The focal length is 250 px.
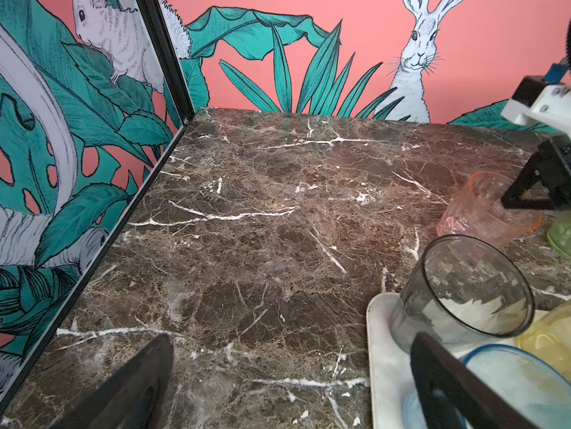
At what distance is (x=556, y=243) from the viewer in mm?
372

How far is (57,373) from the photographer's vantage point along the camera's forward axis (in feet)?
0.996

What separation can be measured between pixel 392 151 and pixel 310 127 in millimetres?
187

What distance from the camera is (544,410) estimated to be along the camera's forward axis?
0.174 metres

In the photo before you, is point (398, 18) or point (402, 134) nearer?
point (398, 18)

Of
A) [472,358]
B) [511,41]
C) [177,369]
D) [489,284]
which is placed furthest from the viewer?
[511,41]

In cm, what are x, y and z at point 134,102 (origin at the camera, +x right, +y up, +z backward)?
(-30.1, 20.9, -49.2)

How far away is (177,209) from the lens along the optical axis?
1.449 feet

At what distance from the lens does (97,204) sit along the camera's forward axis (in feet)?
1.432

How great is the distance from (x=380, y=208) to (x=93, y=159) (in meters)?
0.492

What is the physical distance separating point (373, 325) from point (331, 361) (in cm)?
6.7

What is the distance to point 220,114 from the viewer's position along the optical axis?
2.008ft

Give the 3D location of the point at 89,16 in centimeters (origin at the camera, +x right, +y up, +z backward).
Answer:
(-30.6, 28.8, -38.0)

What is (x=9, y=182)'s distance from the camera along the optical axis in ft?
1.009

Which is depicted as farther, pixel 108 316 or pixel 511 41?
pixel 511 41

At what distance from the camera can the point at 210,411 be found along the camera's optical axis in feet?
0.913

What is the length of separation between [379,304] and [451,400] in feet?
0.896

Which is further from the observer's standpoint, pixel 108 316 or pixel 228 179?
pixel 228 179

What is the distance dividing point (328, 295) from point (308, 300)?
0.096 ft

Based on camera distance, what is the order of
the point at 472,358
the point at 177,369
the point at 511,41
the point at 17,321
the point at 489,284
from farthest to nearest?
the point at 511,41 → the point at 17,321 → the point at 177,369 → the point at 489,284 → the point at 472,358

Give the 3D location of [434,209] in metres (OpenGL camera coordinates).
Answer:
(0.257, 0.008, -0.425)

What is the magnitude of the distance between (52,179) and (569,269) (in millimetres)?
754

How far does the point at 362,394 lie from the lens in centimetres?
28.2
